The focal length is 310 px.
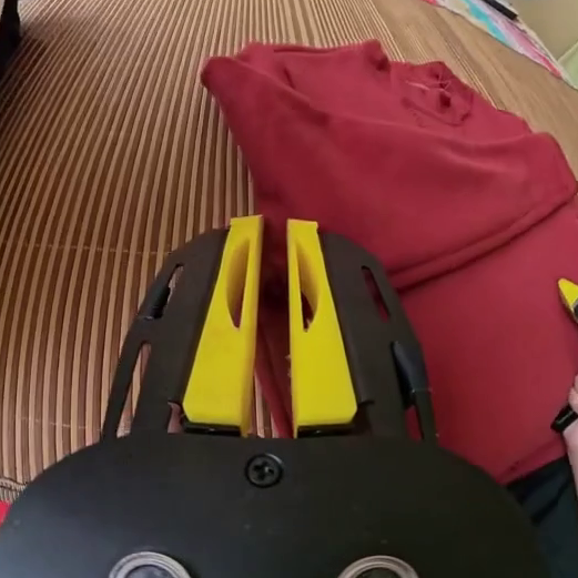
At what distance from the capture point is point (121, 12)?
0.693 feet

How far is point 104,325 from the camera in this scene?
0.15 metres

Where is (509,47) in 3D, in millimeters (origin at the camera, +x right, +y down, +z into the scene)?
(656, -651, 579)

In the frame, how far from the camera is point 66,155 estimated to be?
0.543 feet

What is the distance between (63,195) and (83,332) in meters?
0.09

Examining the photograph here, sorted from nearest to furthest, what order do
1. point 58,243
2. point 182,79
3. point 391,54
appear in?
point 58,243 → point 182,79 → point 391,54

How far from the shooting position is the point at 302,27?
0.29 metres

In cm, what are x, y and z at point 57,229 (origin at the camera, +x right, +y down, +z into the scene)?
(-14.0, -3.0, 15.5)

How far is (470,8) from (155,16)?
1043 millimetres

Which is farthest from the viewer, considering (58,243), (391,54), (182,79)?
(391,54)

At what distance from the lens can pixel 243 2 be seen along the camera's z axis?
270 mm

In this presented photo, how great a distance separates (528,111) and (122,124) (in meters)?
0.68

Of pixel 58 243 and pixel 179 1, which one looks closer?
pixel 58 243

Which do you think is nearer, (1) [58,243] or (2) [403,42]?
(1) [58,243]

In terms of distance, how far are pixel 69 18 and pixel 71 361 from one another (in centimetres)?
33.7

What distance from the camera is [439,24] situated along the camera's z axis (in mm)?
442

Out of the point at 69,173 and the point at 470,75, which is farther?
the point at 470,75

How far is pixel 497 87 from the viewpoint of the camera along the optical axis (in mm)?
418

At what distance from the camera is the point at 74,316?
148 millimetres

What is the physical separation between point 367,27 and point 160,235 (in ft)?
1.40

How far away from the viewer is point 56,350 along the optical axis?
140 millimetres

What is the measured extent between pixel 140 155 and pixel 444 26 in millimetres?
678

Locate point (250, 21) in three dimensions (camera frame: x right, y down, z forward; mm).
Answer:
(-43, -296, 263)
